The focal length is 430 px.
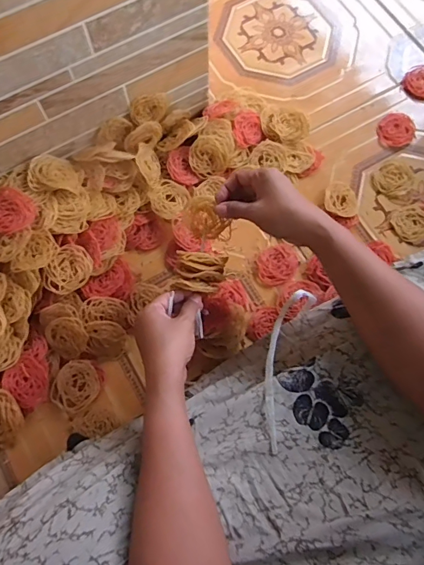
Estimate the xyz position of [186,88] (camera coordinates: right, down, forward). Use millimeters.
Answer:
(-37, -280, 622)

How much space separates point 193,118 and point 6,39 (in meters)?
0.305

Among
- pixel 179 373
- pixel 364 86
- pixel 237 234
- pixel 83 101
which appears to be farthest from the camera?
pixel 364 86

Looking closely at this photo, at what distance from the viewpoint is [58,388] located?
56.5 centimetres

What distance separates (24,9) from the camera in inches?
16.16

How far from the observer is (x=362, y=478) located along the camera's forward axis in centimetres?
43.2

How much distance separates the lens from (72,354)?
57.9cm

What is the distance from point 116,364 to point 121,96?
1.184ft

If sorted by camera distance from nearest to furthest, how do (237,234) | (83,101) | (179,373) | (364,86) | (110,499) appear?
(110,499) < (179,373) < (83,101) < (237,234) < (364,86)

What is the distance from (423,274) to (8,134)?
1.677ft

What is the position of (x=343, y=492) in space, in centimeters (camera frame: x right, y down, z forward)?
(13.1, 20.8, 42.9)

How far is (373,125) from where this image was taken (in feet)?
2.336

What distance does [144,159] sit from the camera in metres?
0.622

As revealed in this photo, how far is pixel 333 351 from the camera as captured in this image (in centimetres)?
46.7

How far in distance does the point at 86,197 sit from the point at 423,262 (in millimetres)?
423

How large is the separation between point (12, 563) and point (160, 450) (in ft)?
0.468

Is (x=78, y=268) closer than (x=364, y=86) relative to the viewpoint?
Yes

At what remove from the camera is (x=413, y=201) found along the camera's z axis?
2.174 feet

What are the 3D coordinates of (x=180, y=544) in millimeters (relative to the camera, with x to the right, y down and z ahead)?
(-26, 213, 352)

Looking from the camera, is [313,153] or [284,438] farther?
[313,153]

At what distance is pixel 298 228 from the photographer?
1.502ft

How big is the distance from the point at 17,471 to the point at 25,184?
36.7cm

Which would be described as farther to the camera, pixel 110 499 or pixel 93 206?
pixel 93 206
